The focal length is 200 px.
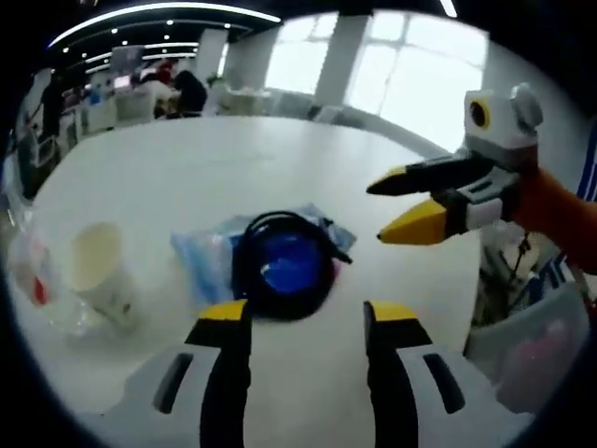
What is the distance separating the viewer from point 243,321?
8.1 cm

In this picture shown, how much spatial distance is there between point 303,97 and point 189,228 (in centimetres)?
252.8

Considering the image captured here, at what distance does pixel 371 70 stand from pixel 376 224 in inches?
109.67

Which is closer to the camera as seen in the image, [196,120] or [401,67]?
[196,120]

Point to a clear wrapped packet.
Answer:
[33,275]

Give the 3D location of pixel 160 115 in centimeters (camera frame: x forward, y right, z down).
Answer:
(146.8, -155.4, -111.3)

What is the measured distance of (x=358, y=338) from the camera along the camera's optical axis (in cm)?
17.2

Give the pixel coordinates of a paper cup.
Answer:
[98,261]

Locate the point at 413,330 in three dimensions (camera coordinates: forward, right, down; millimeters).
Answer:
(71, 50, 51)

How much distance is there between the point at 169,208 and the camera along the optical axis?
25.0 centimetres

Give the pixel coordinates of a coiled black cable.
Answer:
(280, 261)

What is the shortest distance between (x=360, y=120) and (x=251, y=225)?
9.013ft

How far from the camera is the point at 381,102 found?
7.060 ft

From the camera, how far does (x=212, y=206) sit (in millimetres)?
281

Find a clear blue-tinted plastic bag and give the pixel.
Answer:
(201,250)

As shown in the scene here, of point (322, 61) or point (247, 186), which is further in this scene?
point (322, 61)

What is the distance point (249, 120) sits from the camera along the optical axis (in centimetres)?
86.6

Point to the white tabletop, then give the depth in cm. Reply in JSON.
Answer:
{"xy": [187, 177], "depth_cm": 32.8}

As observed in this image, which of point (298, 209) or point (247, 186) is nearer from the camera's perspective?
point (298, 209)

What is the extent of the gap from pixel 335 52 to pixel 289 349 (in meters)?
3.48

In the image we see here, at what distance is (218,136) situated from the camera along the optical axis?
56.4 cm

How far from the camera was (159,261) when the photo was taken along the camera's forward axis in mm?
178
